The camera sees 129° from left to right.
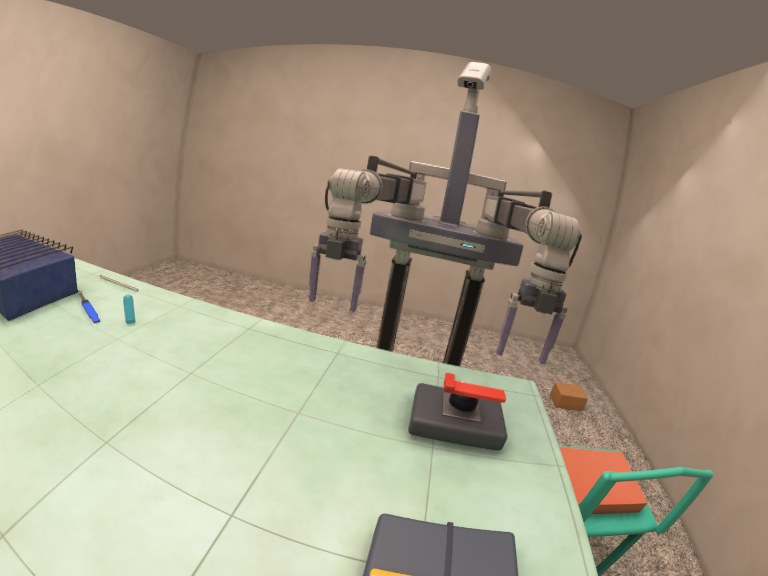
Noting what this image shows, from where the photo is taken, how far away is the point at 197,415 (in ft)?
2.01

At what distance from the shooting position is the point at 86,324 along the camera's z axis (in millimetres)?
784

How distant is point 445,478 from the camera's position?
58.5cm

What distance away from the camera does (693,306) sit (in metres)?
1.53

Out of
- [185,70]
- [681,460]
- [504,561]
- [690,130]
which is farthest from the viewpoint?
[185,70]

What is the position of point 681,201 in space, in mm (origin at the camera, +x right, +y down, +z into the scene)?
(2143, -623, 1746)

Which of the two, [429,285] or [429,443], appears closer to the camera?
[429,443]

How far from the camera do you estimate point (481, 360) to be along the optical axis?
2704mm

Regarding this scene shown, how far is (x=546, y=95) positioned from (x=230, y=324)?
126.54 inches

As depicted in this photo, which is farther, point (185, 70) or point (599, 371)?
point (185, 70)

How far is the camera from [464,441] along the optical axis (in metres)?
0.67

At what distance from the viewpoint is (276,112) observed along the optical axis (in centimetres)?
309.3

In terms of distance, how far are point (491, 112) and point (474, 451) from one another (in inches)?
117.63

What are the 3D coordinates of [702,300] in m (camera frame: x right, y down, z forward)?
(1.955, 0.077, 1.450)

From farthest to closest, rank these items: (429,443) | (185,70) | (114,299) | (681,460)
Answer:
1. (185,70)
2. (681,460)
3. (114,299)
4. (429,443)

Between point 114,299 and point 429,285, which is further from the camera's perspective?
point 429,285

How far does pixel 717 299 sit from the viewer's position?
4.302 ft

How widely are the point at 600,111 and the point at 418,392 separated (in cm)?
331.0

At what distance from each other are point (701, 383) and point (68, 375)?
2.73m

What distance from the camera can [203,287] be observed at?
3.11 m

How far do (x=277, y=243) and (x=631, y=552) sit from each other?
382.5 centimetres

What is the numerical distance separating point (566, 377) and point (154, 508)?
297.8 centimetres

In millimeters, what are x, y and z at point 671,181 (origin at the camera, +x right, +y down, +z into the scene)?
(2200, -815, 1872)
